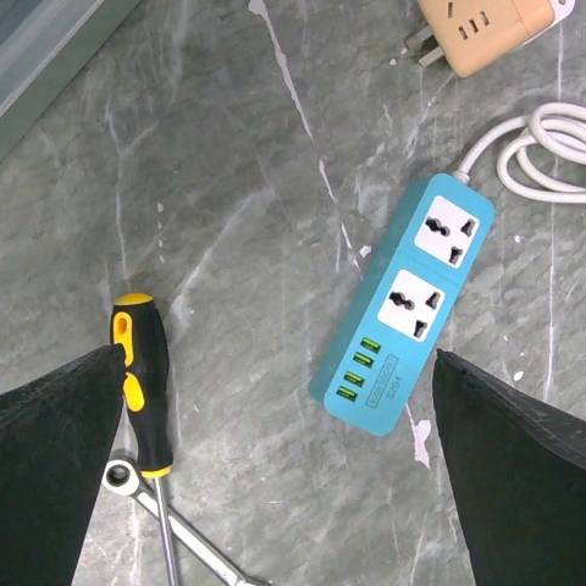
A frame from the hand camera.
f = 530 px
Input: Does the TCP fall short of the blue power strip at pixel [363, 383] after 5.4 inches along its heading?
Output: nope
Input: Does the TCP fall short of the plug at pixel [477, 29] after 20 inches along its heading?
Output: nope
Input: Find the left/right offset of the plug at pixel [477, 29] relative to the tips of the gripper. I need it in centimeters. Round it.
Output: right 10 centimeters
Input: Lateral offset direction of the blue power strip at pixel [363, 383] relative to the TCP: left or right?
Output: right
